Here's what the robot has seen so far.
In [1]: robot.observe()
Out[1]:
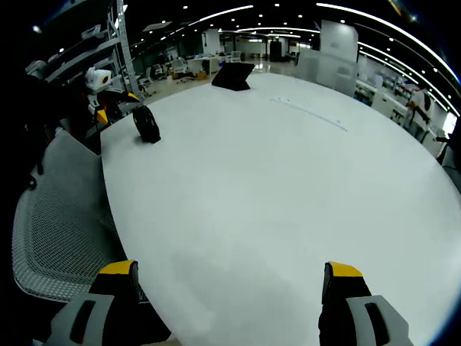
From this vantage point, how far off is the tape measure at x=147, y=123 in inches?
approximately 13.9 in
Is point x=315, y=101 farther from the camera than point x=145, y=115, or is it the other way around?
point x=315, y=101
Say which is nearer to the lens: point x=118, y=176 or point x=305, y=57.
point x=118, y=176
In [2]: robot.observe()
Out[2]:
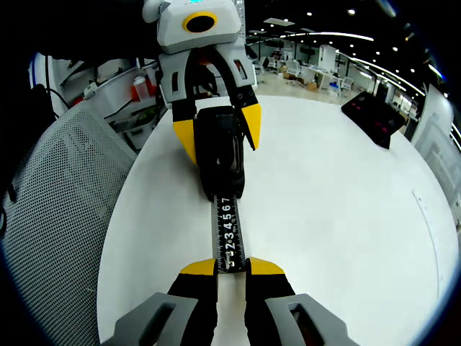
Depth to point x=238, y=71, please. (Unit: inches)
approximately 4.8 in
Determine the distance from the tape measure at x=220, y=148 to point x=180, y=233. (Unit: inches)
approximately 3.8 in
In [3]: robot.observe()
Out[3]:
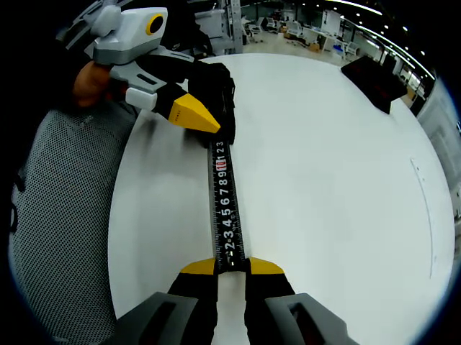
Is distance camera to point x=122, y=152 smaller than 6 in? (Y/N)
N
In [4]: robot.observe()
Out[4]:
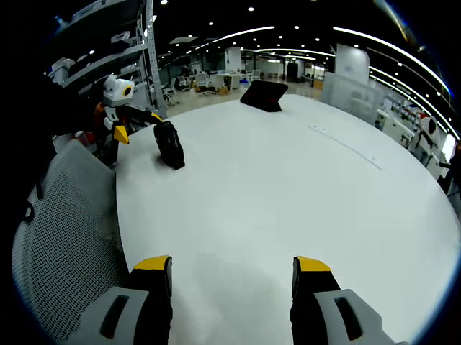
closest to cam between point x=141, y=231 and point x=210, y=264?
point x=210, y=264
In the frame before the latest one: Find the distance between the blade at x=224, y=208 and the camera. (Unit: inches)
approximately 4.8 in
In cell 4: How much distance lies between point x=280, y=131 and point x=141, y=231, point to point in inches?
approximately 16.1 in
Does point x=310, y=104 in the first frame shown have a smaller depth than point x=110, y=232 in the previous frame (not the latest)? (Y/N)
N
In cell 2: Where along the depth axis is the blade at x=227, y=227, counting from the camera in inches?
approximately 5.4 in
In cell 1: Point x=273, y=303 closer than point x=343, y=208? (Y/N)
Y
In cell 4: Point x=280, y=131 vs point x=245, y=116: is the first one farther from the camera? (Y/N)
N
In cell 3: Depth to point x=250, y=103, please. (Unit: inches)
approximately 8.4 in
